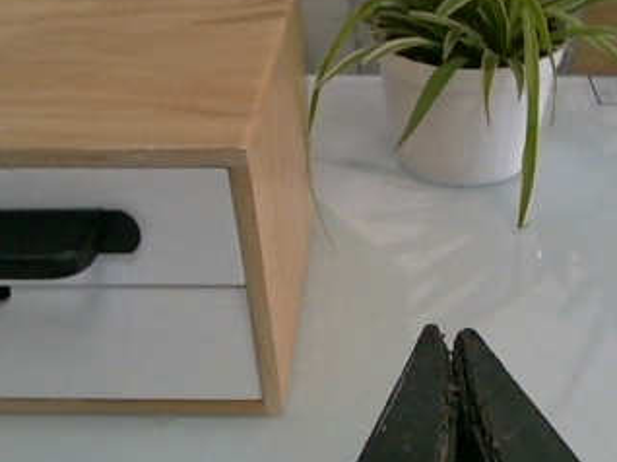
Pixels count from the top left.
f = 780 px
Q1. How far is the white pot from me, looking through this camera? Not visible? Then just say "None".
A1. ~648 mm

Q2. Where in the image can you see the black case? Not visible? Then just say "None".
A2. None

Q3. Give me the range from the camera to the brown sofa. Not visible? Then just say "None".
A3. None

